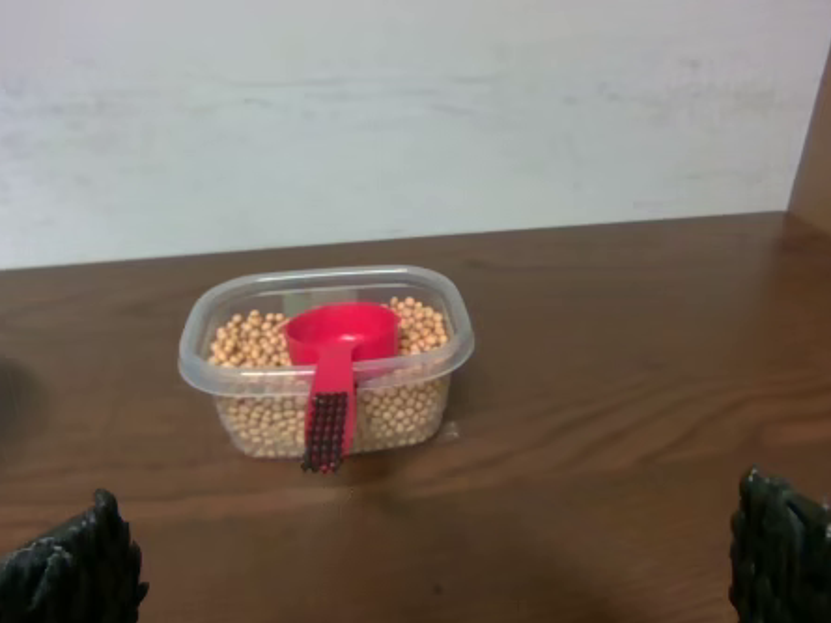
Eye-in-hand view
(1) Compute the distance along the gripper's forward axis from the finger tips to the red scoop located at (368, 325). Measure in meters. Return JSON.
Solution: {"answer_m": 0.258}
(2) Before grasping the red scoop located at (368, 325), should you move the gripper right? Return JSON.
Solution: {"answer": false}
